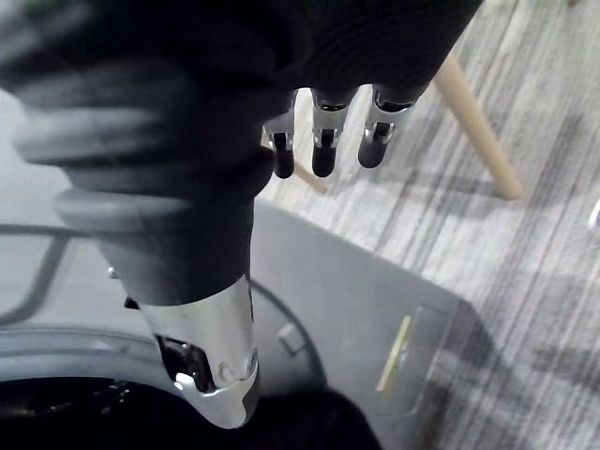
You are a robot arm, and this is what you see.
Operator: From where this photo was taken, how far away is the point at [187, 295] (centimeters)? Just the number.
Robot: 6.9
Operator: From where this photo was taken, how far away is the point at [38, 176] (centimeters)? Just the number.
Robot: 11.5
Operator: From where this photo was taken, how far away is the point at [294, 307] (centimeters)? Just the number.
Robot: 21.2
Operator: From where this photo was taken, how far away is the point at [107, 95] (centimeters)? Just the number.
Robot: 4.2
